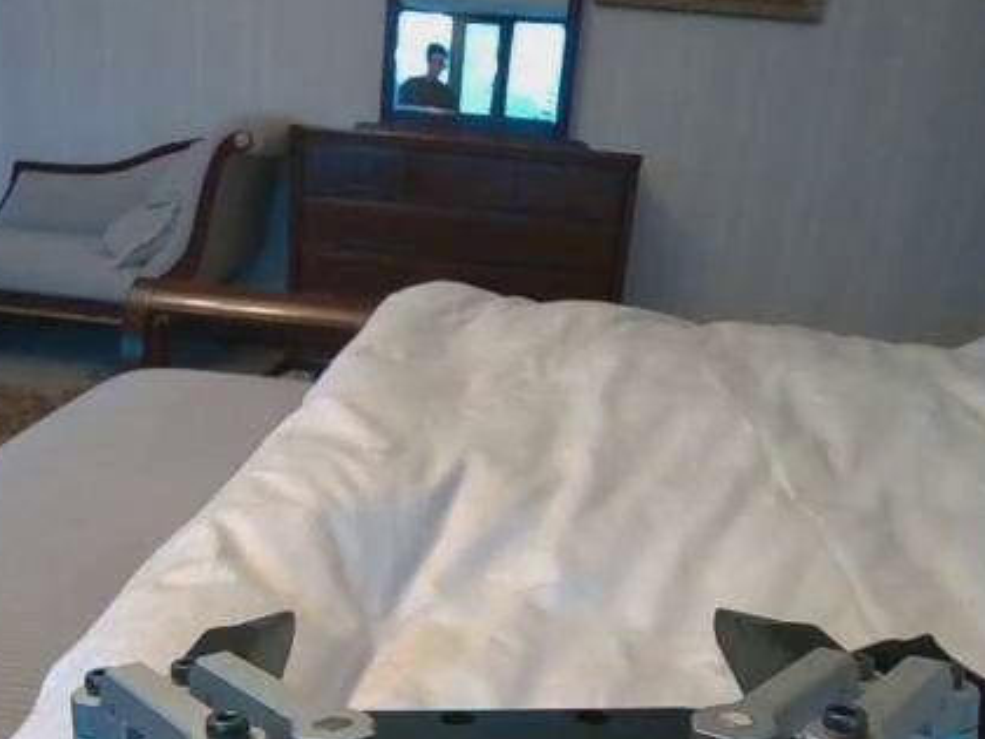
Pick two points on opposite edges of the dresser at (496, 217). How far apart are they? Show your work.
Real size ≈ 112.6 cm
Edges: (292, 210), (631, 222)
Size in pixels = √((631 - 292)² + (222 - 210)²) = 339 px
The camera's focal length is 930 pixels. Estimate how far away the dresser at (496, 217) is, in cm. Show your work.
Depth = focal length × real size / size in pixels = 930 × 112.6 / 339 = 308.9 cm
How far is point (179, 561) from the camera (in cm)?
55.3
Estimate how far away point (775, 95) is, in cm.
334.2
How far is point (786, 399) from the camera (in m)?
1.133
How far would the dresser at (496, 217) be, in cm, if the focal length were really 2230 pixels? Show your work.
Depth = focal length × real size / size in pixels = 2230 × 112.6 / 339 = 740.7 cm
